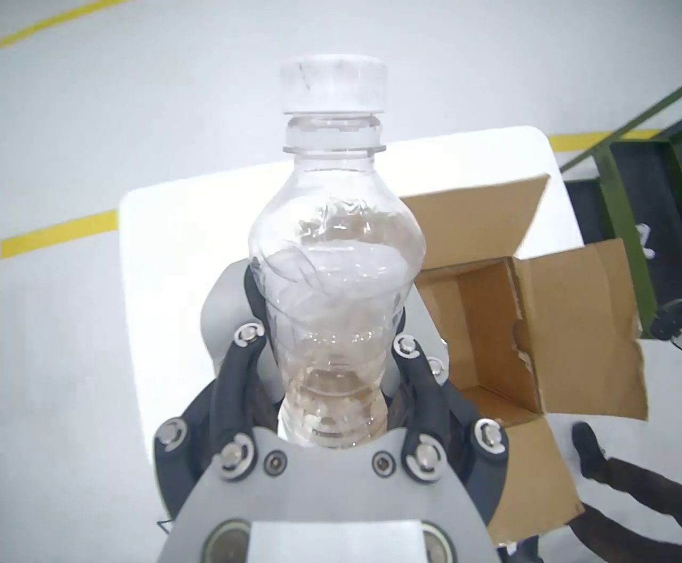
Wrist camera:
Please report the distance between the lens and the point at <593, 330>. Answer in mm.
Roughly 308 mm from the viewpoint.

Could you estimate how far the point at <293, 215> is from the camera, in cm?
Depth: 8.4 cm.

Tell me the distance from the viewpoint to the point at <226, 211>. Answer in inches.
Around 20.9 in.

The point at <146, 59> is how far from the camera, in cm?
Close to 124.2 cm.

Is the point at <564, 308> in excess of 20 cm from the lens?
yes

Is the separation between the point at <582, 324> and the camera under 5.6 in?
no

